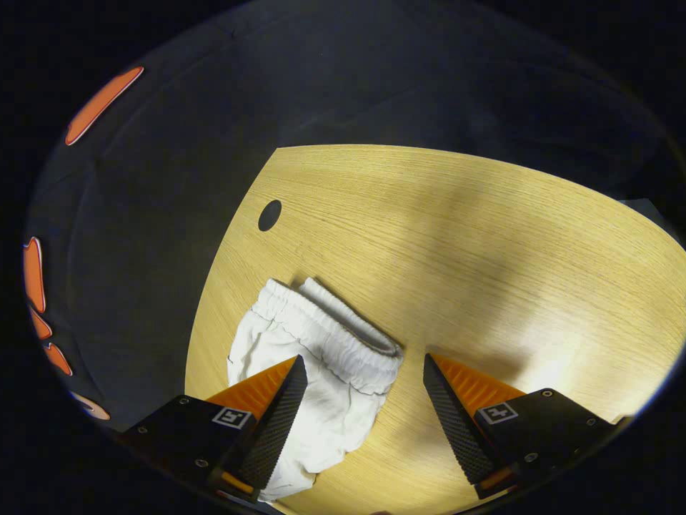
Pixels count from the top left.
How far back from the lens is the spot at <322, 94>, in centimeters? 38.6
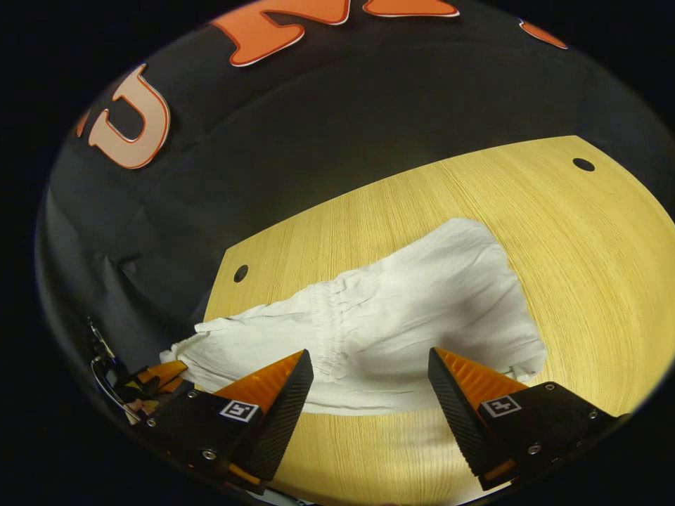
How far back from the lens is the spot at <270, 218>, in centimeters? 56.2
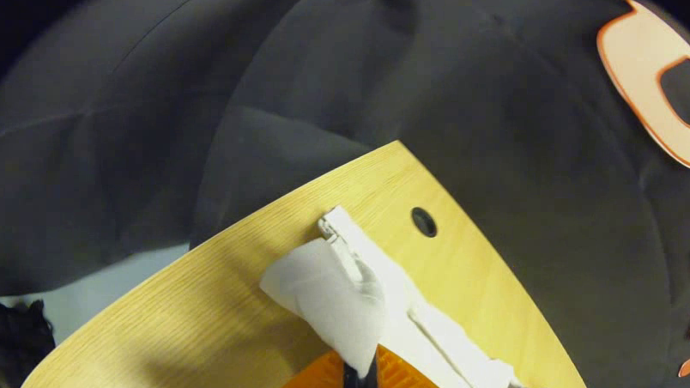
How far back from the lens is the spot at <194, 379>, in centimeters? 13.3
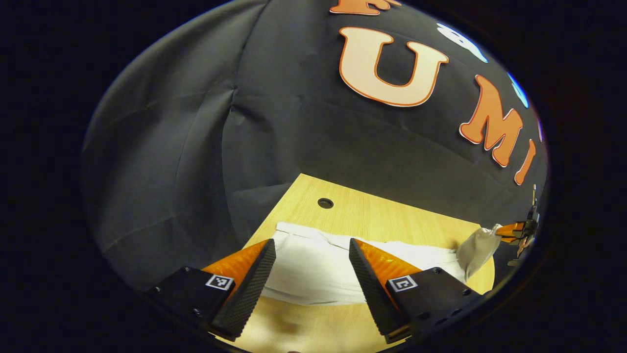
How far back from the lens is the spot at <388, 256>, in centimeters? 9.8
